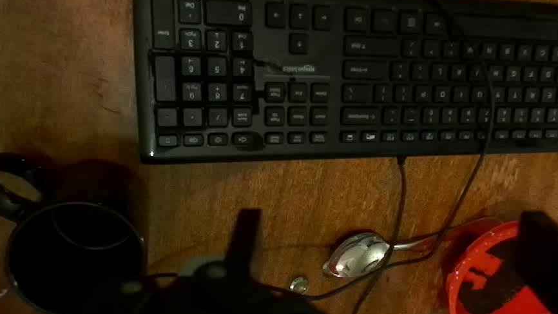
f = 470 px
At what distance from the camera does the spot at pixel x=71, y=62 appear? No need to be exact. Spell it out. Thirty-six centimetres
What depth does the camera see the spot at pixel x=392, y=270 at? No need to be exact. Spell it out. Forty-eight centimetres
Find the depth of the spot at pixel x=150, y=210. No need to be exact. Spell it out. Forty centimetres
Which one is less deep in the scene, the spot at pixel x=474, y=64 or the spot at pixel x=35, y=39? The spot at pixel x=35, y=39
